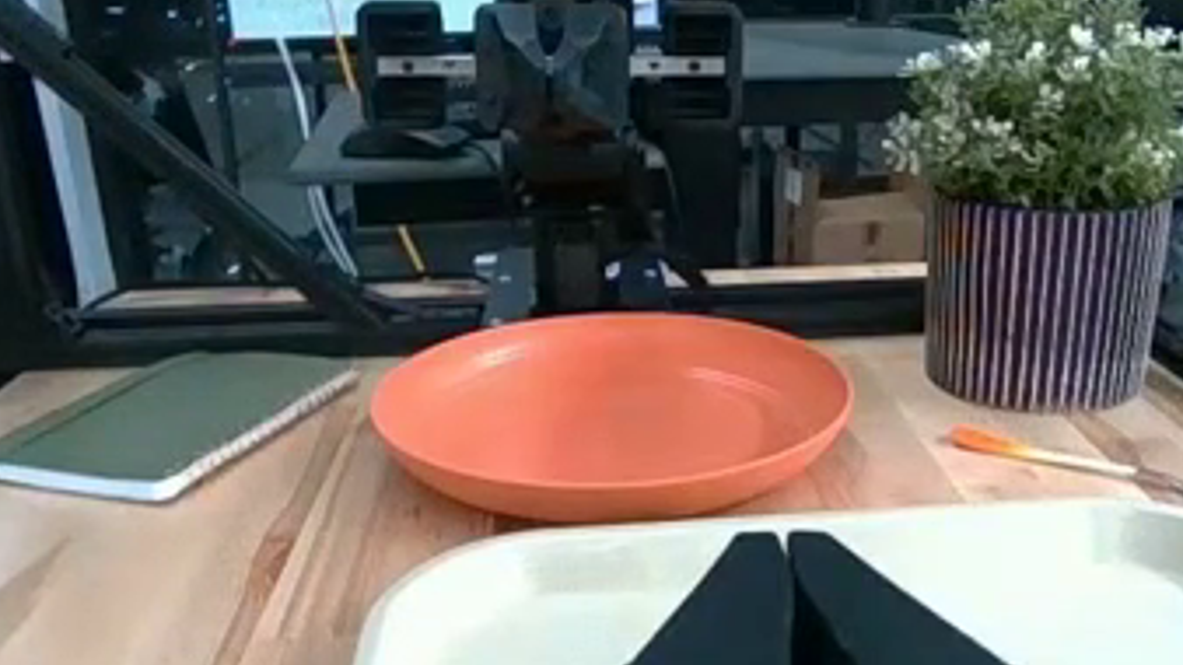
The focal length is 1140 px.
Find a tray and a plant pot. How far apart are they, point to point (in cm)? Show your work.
Tray: at (1128, 596), depth ≈ 47.7 cm
Plant pot: at (1041, 274), depth ≈ 65.4 cm
Difference across the image ≈ 15.4 cm
Depth difference = 65.4 - 47.7 = 17.7 cm
Straight-line distance = sqrt(difference across the image^2 + depth difference^2) = sqrt(15.4^2 + 17.7^2) = 23.5 cm
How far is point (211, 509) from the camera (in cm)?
57.4
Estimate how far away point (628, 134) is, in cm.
58.3
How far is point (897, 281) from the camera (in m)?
0.897
